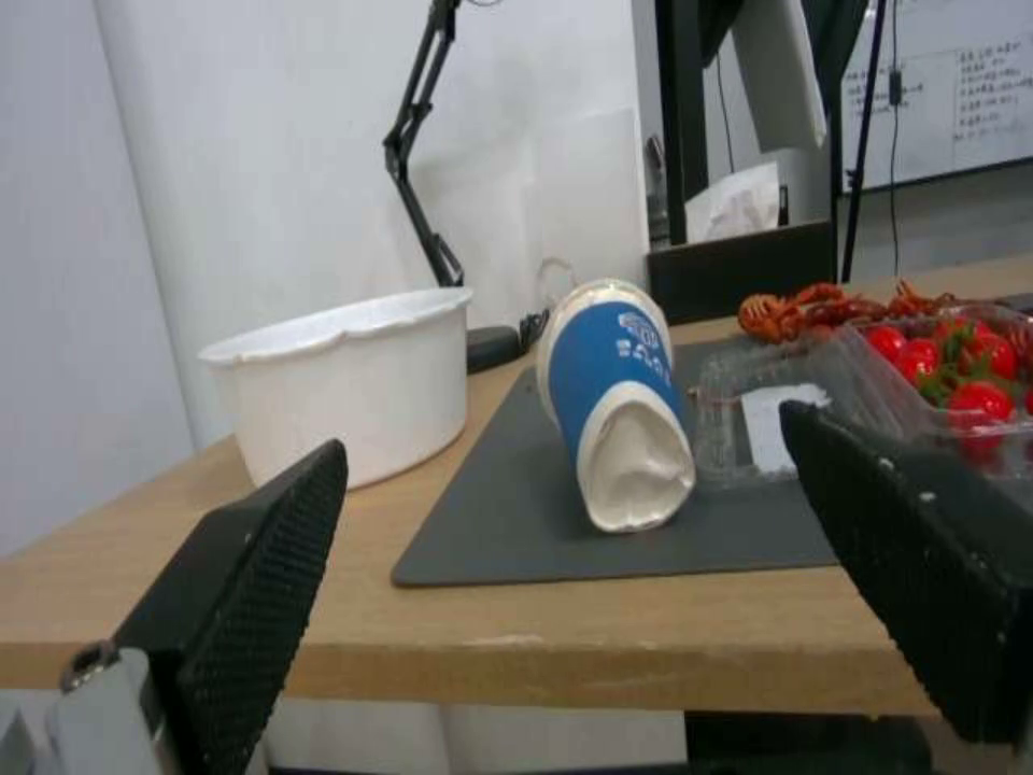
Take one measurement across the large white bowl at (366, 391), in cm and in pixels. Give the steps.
Real size ~ 18.1 cm
Endpoints: (235, 426), (465, 366)
Size in pixels = sqrt((465 - 235)**2 + (426 - 366)**2) = 238 px
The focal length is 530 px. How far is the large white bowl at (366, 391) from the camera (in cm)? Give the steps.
Depth = focal length * real size / size in pixels = 530 * 18.1 / 238 = 40.3 cm
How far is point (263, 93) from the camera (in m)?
0.915
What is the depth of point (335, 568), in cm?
30.8
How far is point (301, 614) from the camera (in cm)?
9.7
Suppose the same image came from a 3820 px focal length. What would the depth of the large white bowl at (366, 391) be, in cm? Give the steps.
Depth = focal length * real size / size in pixels = 3820 * 18.1 / 238 = 290.5 cm
